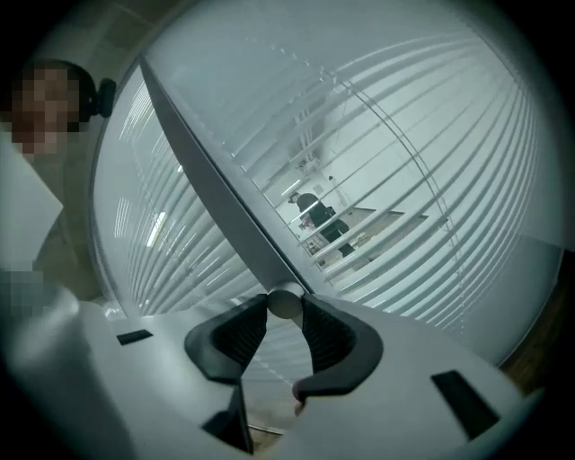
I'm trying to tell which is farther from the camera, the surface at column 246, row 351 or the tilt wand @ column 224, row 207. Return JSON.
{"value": "tilt wand @ column 224, row 207"}
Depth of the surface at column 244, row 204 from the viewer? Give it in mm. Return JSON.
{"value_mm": 105}
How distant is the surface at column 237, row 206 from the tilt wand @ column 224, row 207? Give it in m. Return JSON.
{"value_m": 0.014}
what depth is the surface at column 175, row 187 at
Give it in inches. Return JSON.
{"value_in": 6.0}
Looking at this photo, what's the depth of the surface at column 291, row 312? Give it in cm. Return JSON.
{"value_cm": 9.6}
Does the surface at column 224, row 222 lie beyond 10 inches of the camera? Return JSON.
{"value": false}
